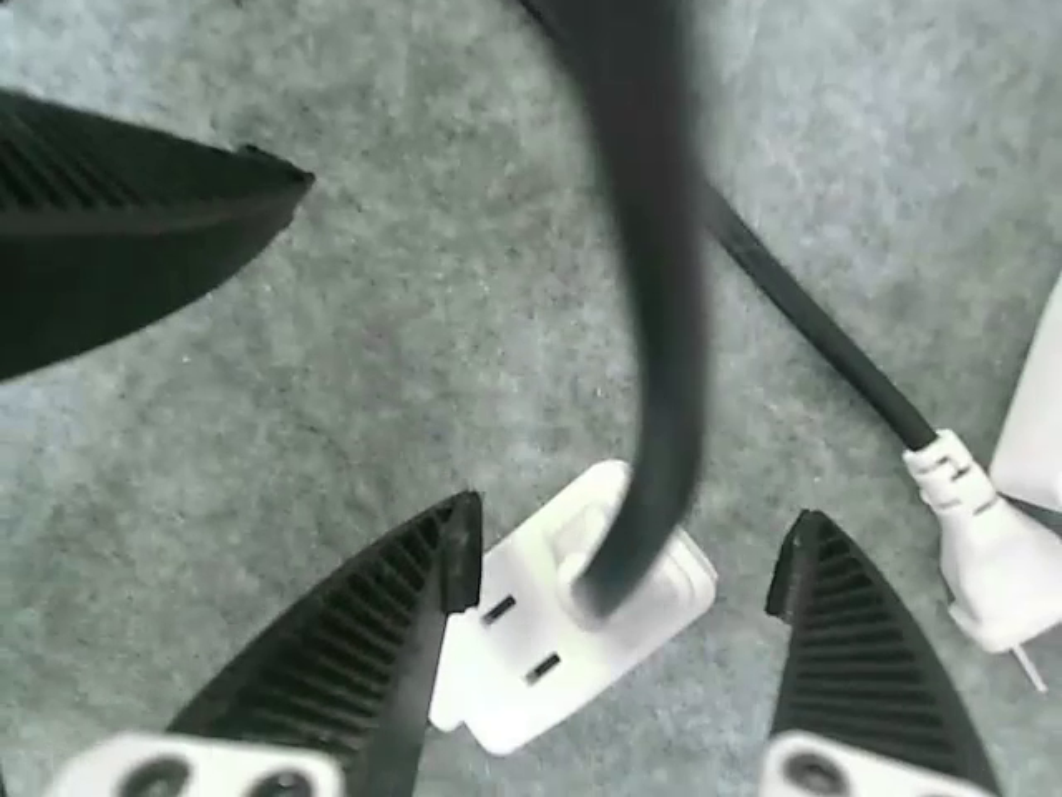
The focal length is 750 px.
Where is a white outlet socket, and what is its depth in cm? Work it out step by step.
Location: (556, 650)
Endpoints: (492, 546), (607, 686)
Apparent size = √((607 − 492)² + (686 − 546)²) = 181 px
Physical size ≈ 3.3 cm
Depth = focal length × physical size ÷ apparent size = 750 × 3.3 ÷ 181 = 13.7 cm
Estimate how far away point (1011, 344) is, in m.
0.133
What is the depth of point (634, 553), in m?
0.135
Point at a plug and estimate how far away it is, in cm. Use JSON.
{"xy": [979, 538], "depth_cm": 13.0}
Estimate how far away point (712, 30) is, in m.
0.124
